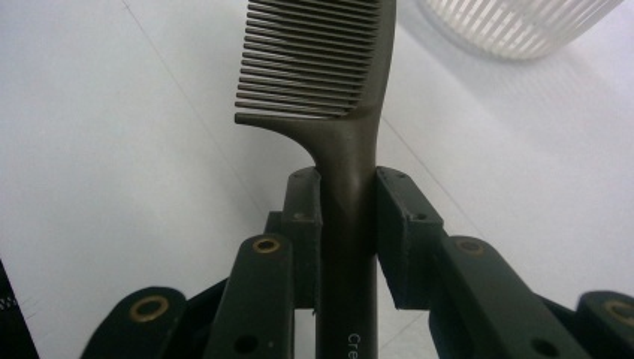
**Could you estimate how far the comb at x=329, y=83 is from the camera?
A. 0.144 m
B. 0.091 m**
B.

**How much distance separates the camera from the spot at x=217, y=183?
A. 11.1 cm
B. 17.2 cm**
B.

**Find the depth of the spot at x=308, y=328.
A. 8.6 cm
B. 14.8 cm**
B.

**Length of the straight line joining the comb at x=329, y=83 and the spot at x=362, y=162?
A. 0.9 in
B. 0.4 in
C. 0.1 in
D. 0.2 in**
A.

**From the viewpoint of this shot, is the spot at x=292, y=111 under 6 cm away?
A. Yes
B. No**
B.

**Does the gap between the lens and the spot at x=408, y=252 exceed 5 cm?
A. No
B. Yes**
B.

